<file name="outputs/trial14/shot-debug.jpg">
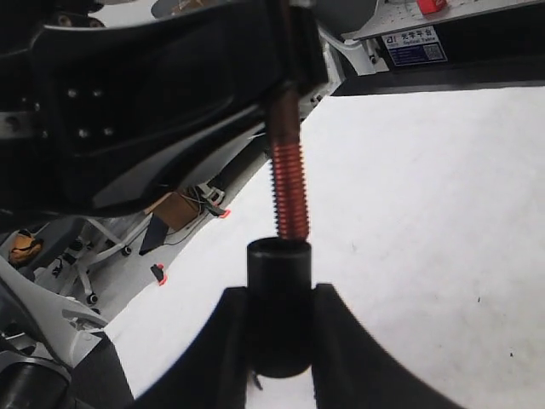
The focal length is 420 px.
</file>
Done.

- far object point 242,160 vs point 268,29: Point 242,160.
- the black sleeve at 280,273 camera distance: 10.5 cm.
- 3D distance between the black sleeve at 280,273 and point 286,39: 6.0 cm.
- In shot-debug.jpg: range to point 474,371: 31.9 cm.
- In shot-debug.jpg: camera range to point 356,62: 130.1 cm.
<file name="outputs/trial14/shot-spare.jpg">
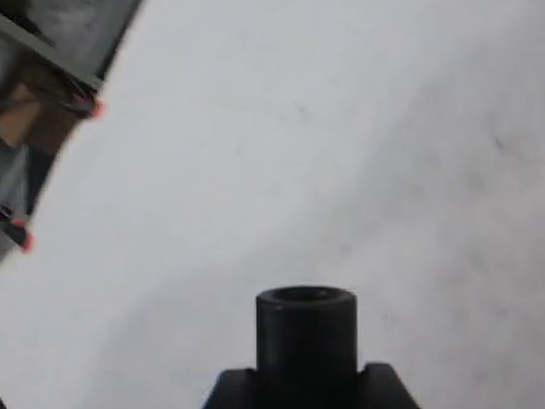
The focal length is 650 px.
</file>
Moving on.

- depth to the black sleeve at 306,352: 10.3 cm.
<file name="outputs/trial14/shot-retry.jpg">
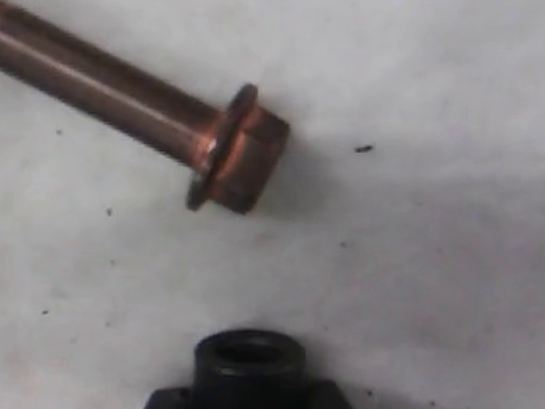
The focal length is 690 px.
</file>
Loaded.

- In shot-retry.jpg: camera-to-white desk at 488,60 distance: 10.3 cm.
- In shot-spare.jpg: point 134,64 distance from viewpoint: 49.3 cm.
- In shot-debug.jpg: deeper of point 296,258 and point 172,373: Point 296,258.
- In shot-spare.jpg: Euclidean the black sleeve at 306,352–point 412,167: 21.1 cm.
